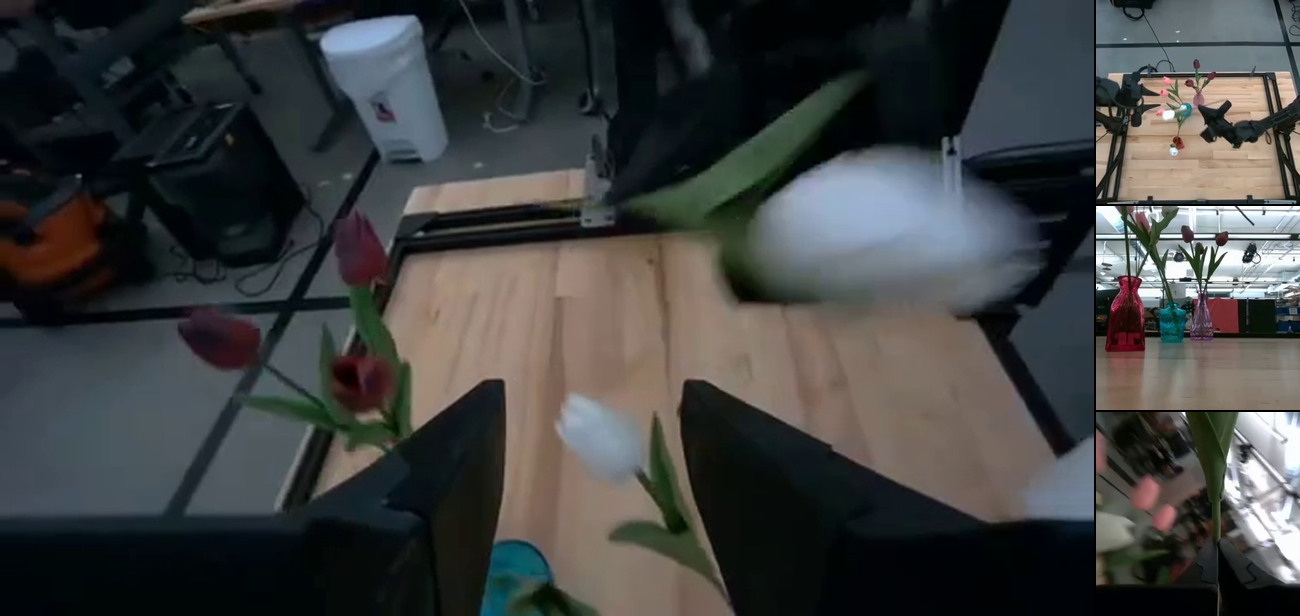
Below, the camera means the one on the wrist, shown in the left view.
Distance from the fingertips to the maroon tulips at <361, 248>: eleven inches.
